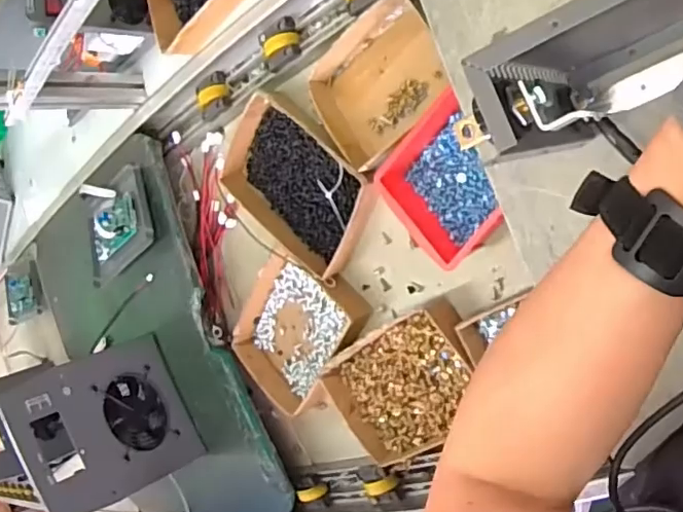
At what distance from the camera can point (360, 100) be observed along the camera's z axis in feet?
2.50

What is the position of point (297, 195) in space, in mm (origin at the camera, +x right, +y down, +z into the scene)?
(-59, -77, 847)

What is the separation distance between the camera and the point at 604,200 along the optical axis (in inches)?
10.04

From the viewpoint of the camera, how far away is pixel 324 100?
79.0cm

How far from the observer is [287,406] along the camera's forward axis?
3.117 feet

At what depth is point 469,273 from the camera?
0.73 m

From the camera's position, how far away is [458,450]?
301mm

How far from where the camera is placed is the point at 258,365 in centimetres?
95.5

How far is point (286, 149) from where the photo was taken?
2.778 feet

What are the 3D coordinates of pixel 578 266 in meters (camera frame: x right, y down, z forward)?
(0.101, 0.005, 0.258)

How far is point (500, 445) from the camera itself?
0.914ft
